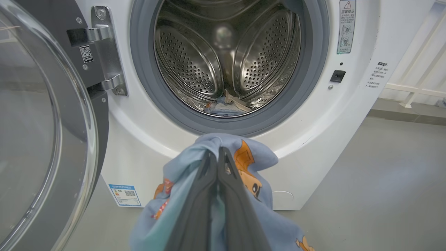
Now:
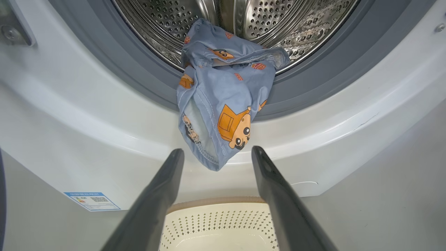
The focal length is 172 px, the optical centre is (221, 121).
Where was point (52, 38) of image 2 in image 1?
[137, 92]
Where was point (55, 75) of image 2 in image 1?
[132, 108]
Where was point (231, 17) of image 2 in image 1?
[231, 75]
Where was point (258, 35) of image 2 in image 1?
[250, 86]
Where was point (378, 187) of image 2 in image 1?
[360, 212]
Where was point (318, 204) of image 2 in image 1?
[300, 220]
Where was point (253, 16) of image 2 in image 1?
[246, 74]
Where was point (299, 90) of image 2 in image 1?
[259, 121]
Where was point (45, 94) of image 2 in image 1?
[125, 117]
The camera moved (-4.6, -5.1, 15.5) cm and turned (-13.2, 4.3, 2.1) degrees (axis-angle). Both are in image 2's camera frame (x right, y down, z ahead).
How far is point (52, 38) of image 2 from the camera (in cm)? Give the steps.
Match in image 1: (137, 92)
Lens distortion: too large to triangulate
Depth by eye ~ 13.0 cm
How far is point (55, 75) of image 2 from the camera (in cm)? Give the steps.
Match in image 1: (132, 108)
Lens distortion: too large to triangulate
Depth by eye ~ 15.3 cm
